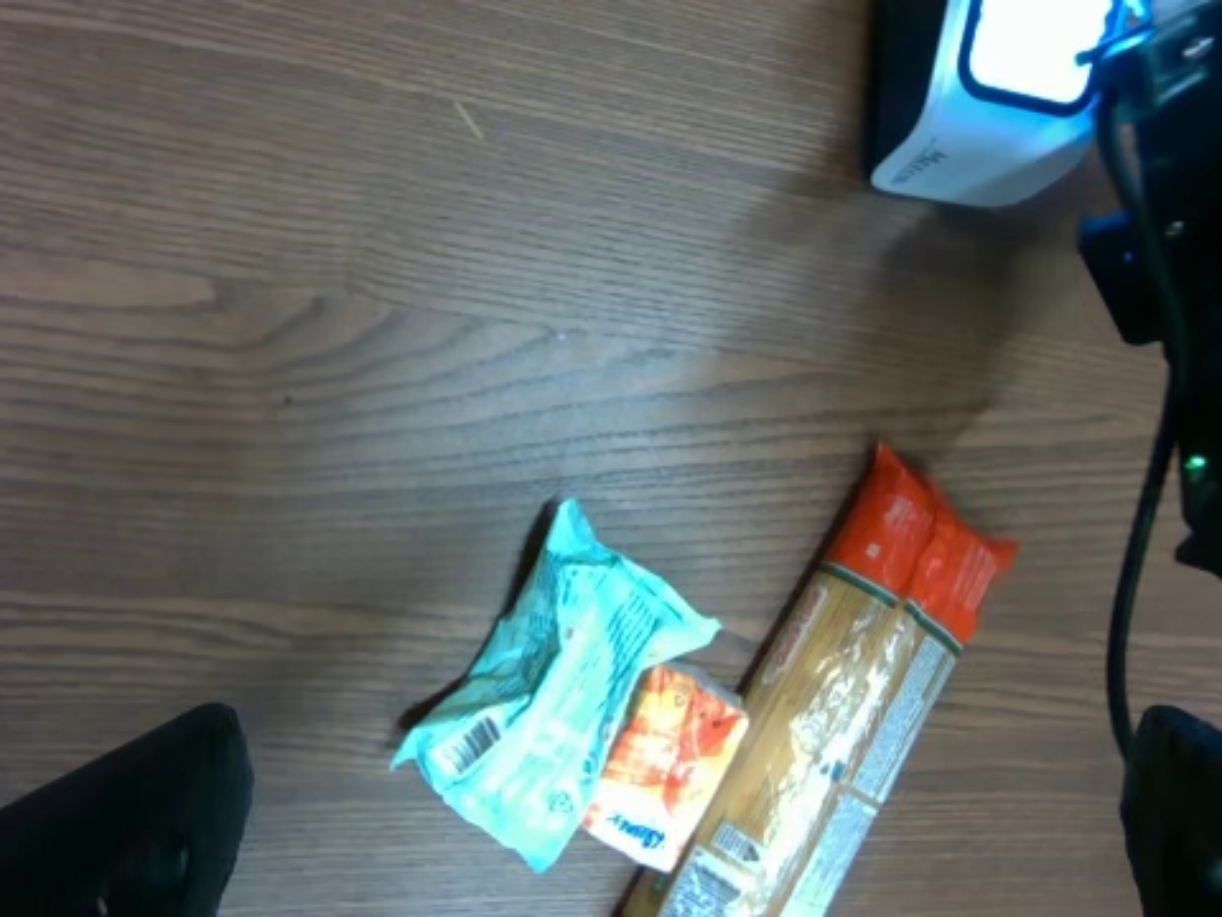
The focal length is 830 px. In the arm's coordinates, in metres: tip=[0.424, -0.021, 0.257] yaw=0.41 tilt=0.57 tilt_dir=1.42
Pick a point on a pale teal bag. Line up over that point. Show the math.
Pale teal bag: at (507, 747)
Spot straight below the gripper: (465, 551)
Error right in the image ≈ 0.015 m
Error up in the image ≈ -0.075 m
Image right, in the arm's axes = (cos(yaw), sin(yaw)) = (cos(0.41), sin(0.41)) = (0.917, 0.399)
Image up, in the arm's axes = (-sin(yaw), cos(yaw)) = (-0.399, 0.917)
Move = error right * image right + error up * image up = 0.015 * (0.917, 0.399) + (-0.075) * (-0.399, 0.917) = (0.044, -0.063) m
New position = tip + move = (0.424, -0.021) + (0.044, -0.063) = (0.468, -0.084) m
Length of the move = sqrt(0.044^2 + (-0.063)^2) = 0.077 m
Already lined up (within 0.02 m)? 0.077 >= 0.02, so no
